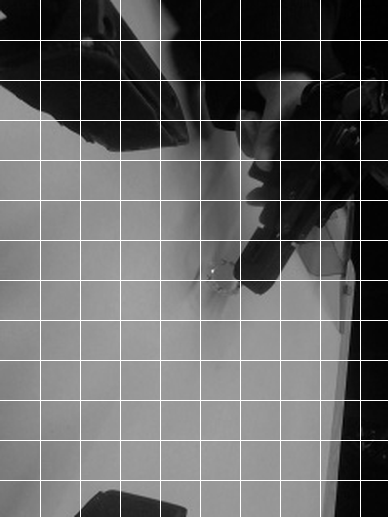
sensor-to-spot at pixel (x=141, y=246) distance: 22 centimetres.
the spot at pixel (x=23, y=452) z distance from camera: 14 centimetres.
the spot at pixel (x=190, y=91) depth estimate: 31 centimetres.
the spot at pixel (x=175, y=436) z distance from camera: 21 centimetres.
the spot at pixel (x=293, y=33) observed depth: 23 centimetres.
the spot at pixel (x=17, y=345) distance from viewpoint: 15 centimetres.
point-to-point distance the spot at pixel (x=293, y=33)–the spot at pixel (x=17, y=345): 24 centimetres.
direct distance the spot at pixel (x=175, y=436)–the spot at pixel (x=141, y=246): 12 centimetres.
